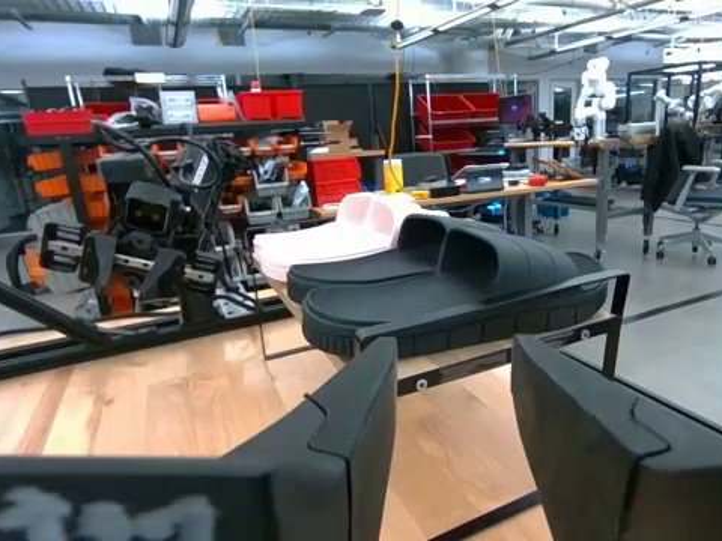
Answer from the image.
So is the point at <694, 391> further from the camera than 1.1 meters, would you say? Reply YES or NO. YES
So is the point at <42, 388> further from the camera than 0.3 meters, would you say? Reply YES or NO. YES
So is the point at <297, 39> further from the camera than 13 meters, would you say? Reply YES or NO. NO
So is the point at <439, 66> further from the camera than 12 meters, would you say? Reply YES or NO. NO
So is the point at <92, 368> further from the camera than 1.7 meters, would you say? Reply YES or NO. NO
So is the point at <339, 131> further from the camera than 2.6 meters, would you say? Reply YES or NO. YES
